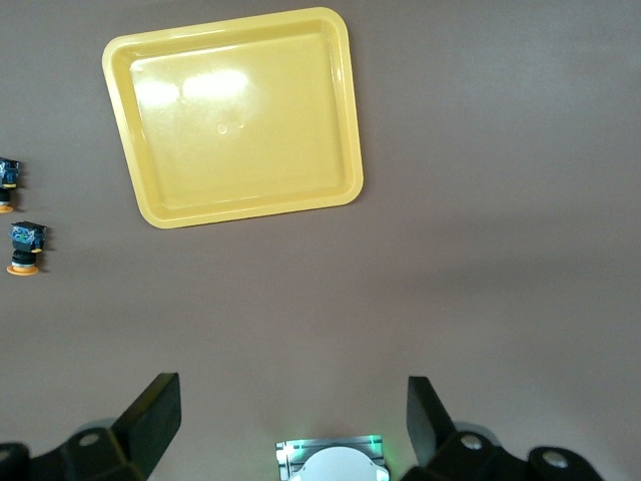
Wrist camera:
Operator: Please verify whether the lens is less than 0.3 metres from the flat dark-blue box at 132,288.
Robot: I'd need a view that shows the flat dark-blue box, and this one doesn't.
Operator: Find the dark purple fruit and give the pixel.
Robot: I'd need a view that shows the dark purple fruit, and this one doesn't.
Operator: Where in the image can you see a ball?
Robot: I don't see any ball in this image.
Operator: Can you see whether the point at 469,369 or the yellow tray at 240,116 is farther from the camera?
Robot: My answer is the point at 469,369.
